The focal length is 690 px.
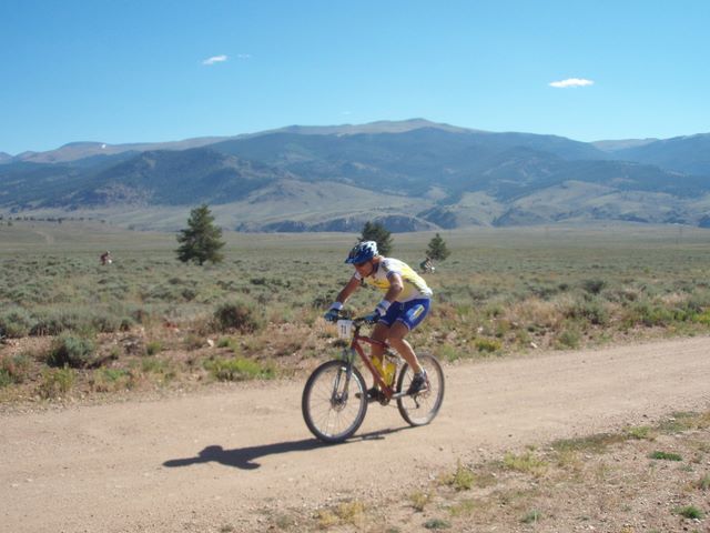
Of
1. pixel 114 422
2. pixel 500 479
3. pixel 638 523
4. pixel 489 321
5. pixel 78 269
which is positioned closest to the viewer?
pixel 638 523

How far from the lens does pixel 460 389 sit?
918cm

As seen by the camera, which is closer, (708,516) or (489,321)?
(708,516)

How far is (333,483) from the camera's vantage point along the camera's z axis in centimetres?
582

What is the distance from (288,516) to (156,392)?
4.20 metres

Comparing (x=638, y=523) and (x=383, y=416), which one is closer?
(x=638, y=523)

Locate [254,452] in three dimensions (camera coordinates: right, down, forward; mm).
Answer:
(-951, 1761, 6512)

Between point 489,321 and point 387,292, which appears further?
point 489,321

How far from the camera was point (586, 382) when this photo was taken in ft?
31.2

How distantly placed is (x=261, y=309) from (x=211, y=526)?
359 inches

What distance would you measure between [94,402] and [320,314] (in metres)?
6.54

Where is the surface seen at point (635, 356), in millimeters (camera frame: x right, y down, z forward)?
(4621, 1492, 11336)

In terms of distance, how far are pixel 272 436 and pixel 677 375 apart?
20.4 ft

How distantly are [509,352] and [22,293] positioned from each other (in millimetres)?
14761

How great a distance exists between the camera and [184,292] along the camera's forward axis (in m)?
21.1

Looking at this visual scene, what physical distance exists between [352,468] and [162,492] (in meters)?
1.66

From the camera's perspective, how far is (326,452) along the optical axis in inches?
259

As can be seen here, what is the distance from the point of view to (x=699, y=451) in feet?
21.7

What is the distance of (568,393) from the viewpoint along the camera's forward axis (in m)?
8.89

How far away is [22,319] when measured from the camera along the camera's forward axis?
41.6ft

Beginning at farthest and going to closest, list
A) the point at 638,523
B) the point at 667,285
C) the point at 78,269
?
the point at 78,269 > the point at 667,285 > the point at 638,523

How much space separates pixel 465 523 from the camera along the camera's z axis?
5066 millimetres

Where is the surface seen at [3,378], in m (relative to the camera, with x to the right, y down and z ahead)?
(-4.55, 1.44, 8.90)
